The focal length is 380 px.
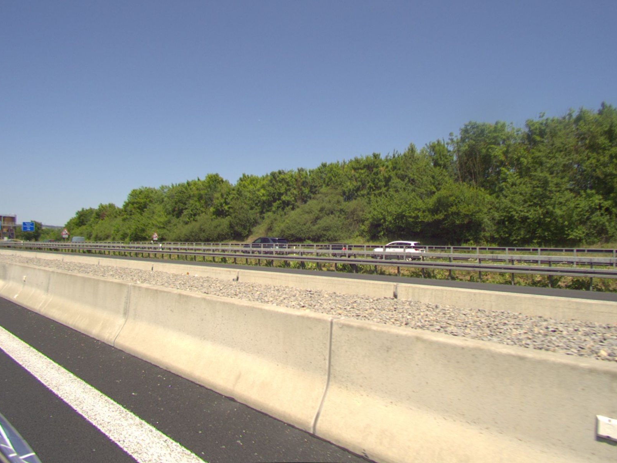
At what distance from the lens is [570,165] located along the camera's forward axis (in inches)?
1433

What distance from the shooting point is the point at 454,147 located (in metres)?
43.8

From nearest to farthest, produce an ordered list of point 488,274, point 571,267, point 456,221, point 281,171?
point 571,267
point 488,274
point 456,221
point 281,171

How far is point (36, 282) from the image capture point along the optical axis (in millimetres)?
7945

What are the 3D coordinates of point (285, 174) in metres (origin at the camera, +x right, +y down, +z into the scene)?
(-3.64, -8.78, 61.09)

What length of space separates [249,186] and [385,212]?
3559cm

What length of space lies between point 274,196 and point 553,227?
38.4 meters

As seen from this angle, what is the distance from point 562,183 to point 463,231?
9.20 meters

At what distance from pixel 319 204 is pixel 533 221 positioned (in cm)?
2798

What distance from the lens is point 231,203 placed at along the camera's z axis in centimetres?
6706

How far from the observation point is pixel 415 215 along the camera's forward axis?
4071 cm

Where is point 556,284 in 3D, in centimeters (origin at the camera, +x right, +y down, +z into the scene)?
(983, 204, 1545)

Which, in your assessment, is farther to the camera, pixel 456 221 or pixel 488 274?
pixel 456 221

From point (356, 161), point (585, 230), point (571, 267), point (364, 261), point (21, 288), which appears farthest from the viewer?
point (356, 161)

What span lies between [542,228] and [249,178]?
52.5 m

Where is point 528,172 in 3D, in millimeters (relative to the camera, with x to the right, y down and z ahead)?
(22449, -5885, 39667)

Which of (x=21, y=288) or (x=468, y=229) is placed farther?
(x=468, y=229)

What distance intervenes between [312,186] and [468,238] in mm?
25953

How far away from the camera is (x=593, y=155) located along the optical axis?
109 feet

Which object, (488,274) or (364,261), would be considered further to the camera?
(364,261)

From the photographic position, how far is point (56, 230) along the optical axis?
59.2 m

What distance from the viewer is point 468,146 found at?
139 ft

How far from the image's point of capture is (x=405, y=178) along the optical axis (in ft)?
159
